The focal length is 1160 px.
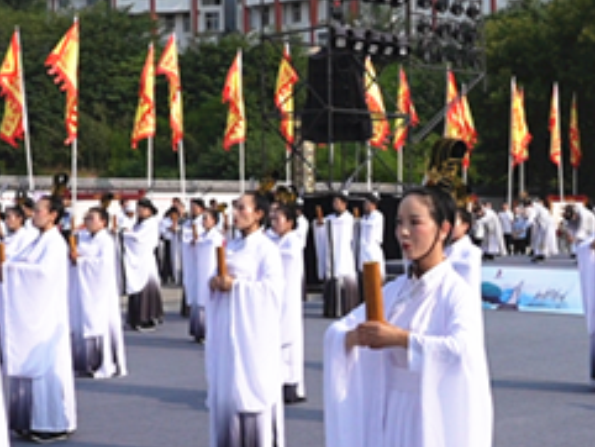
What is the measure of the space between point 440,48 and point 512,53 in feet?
51.8

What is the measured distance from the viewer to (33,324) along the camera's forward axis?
8.90m

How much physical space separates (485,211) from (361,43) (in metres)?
8.86

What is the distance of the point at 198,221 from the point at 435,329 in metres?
14.6

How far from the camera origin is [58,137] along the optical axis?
151 feet

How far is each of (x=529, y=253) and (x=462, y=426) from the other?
25.5 meters

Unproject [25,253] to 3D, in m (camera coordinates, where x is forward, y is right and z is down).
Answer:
(9.00, -1.95, 0.23)

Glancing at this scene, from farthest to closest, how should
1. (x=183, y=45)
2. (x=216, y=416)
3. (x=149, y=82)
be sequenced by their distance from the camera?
(x=183, y=45)
(x=149, y=82)
(x=216, y=416)

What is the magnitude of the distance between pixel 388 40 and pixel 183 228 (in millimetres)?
5538

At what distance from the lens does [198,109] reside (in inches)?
1949

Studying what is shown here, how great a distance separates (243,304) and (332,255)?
8901 mm

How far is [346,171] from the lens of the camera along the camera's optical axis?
116 feet

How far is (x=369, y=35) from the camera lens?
2041 centimetres

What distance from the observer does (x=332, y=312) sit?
1651cm

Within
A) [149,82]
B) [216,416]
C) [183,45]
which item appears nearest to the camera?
[216,416]

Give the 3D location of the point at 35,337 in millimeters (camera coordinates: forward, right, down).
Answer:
(8885, -1861, 833)

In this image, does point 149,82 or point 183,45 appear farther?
point 183,45

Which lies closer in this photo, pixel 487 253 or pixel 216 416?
pixel 216 416

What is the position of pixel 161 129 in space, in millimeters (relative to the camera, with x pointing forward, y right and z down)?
(46113, -5023, -3553)

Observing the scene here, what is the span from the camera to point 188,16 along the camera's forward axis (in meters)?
67.3

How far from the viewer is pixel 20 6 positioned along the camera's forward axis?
68511 mm

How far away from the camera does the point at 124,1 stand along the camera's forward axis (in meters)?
69.9
